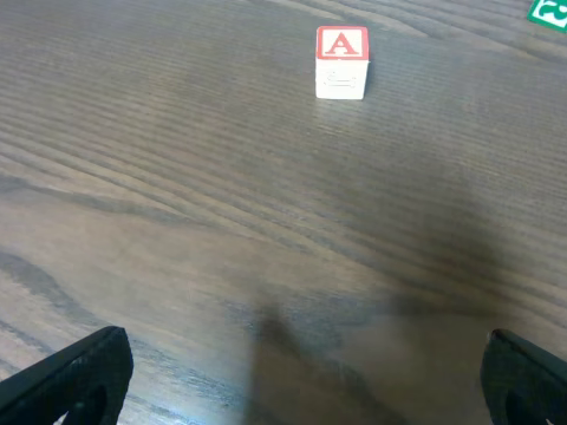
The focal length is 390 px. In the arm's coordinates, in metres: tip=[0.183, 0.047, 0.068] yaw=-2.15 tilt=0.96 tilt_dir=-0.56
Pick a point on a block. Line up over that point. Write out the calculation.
Block: pixel (340, 40)
Going straight down, the gripper lands at: (303, 380)
Error right in the picture ≈ 0.020 m
Error up in the picture ≈ 0.179 m
Picture right, in the arm's axes = (cos(yaw), sin(yaw)) = (cos(-2.15), sin(-2.15)) = (-0.547, -0.837)
Picture up, in the arm's axes = (-sin(yaw), cos(yaw)) = (0.837, -0.547)
Move = error right · picture right + error up · picture up = 0.020 · (-0.547, -0.837) + 0.179 · (0.837, -0.547) = (0.139, -0.115) m
Target = tip + move = (0.183, 0.047) + (0.139, -0.115) = (0.322, -0.068) m
Length of the move = √(0.139² + (-0.115)²) = 0.180 m
Already lined up (within 0.02 m)? 0.180 ≥ 0.02, so no
